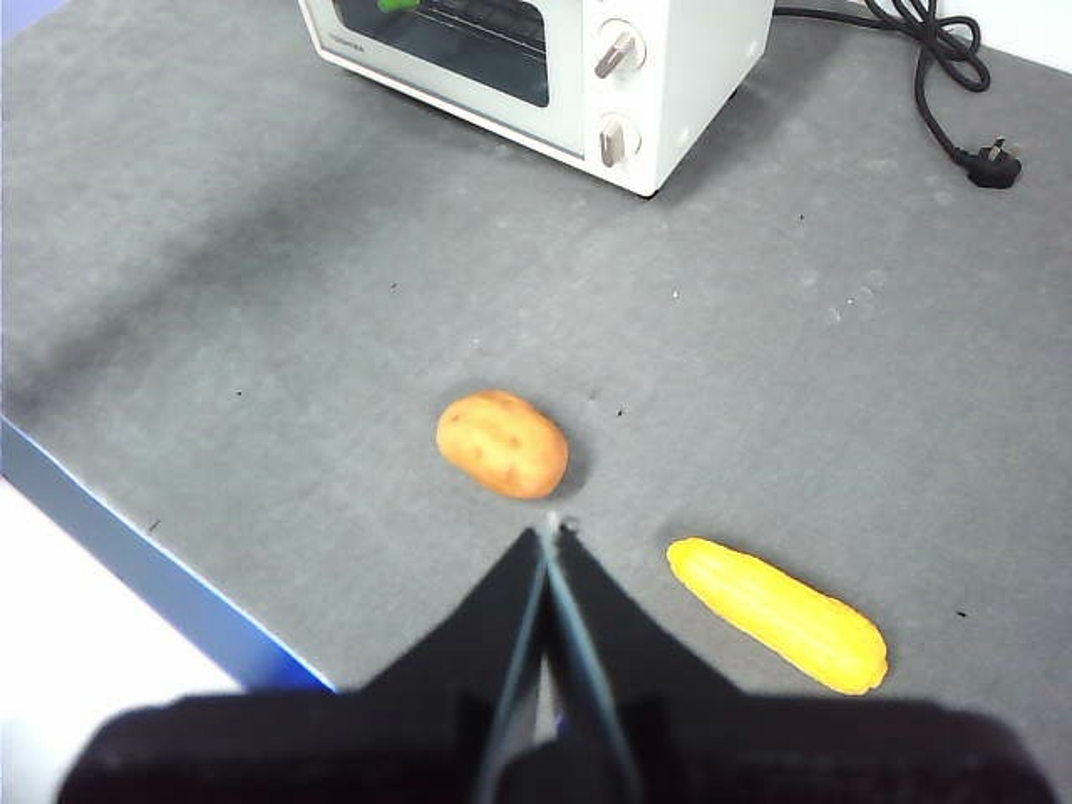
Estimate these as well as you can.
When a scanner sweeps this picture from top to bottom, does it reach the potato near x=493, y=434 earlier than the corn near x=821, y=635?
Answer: yes
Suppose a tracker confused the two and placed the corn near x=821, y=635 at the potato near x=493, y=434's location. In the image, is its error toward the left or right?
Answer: left
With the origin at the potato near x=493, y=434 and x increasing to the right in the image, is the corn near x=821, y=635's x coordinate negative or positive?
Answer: positive
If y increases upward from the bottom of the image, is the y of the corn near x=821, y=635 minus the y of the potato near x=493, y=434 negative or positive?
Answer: negative
